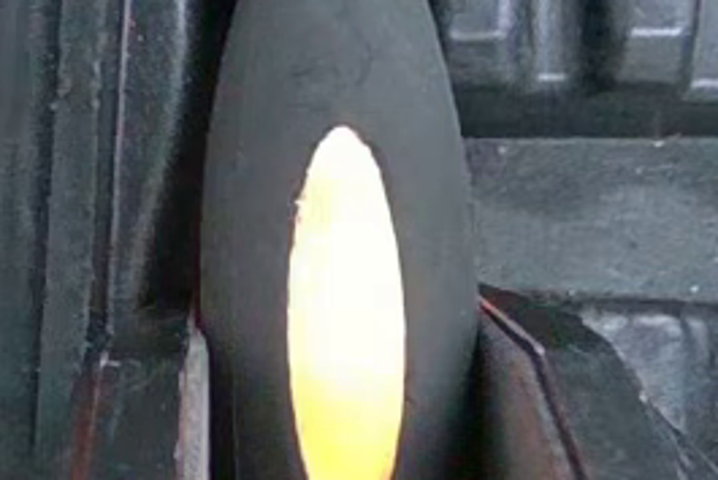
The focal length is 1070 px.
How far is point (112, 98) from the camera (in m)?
0.094
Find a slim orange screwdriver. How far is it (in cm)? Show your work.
Position in the image: (337, 245)
Edge pixels: (207, 166), (464, 166)
Size in the image = 464 - 207 = 257 px
Physical size ≈ 2.0 cm
Depth = focal length · physical size / size in the image = 1070 · 2.0 / 257 = 8.3 cm
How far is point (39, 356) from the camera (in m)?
0.091
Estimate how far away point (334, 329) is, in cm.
7.7
